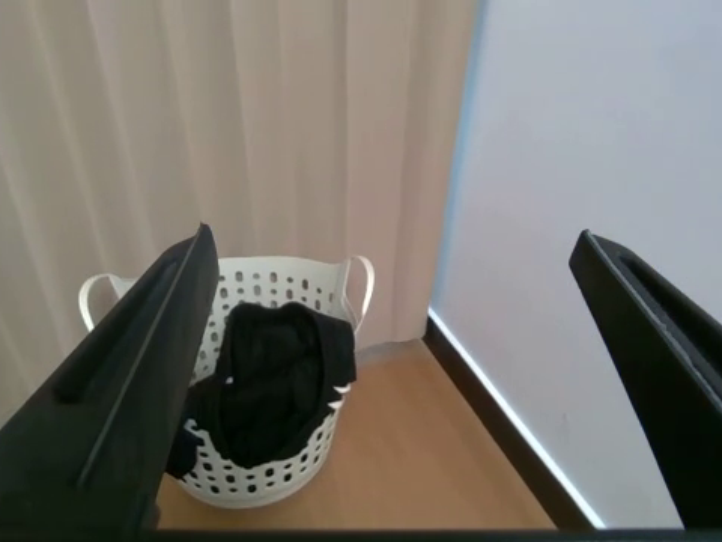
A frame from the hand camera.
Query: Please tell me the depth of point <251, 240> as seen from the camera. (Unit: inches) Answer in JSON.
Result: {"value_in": 37.8}
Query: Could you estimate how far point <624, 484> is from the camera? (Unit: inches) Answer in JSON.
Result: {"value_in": 28.6}
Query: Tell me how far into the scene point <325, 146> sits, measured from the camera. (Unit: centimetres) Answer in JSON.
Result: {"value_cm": 88.7}
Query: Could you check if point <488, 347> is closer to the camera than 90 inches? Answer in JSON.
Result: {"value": true}
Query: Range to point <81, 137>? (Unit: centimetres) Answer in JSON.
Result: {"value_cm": 75.7}
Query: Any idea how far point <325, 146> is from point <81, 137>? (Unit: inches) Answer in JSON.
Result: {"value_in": 15.5}
